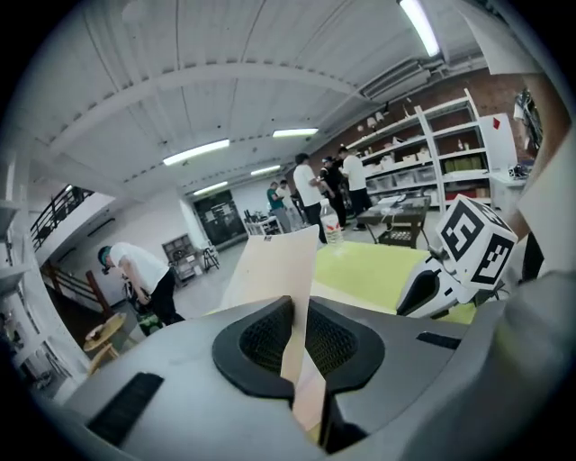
Depth of pixel (174, 199) from the viewer in metres?
3.30
What is the distance between the camera and pixel (167, 201) in metres?
3.19
Depth estimate for pixel (229, 173), please. Report lengths in metres.
4.73
Pixel (201, 302) and pixel (190, 167): which is further from the camera?
pixel (190, 167)
please estimate depth for pixel (321, 136)
Report lengths in metres.
4.09
Pixel (297, 140) is how far from the camera in metres?
4.10
